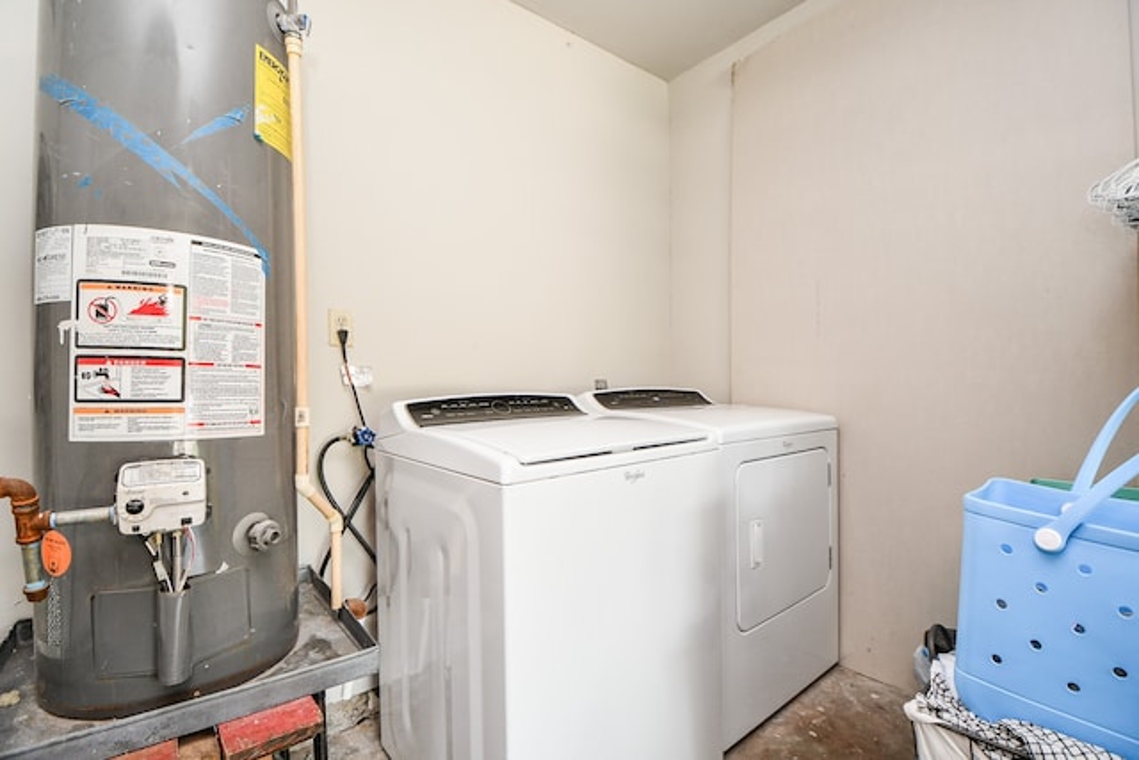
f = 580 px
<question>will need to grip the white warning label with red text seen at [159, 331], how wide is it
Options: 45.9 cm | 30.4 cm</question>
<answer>45.9 cm</answer>
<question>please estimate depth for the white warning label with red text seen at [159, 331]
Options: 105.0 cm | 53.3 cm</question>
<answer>105.0 cm</answer>
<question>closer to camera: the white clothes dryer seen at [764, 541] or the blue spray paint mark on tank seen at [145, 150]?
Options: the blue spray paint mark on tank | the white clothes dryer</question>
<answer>the blue spray paint mark on tank</answer>
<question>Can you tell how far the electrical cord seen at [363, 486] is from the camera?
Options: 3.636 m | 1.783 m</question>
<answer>1.783 m</answer>
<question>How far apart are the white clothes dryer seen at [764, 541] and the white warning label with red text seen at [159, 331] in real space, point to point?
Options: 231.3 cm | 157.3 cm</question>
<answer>157.3 cm</answer>
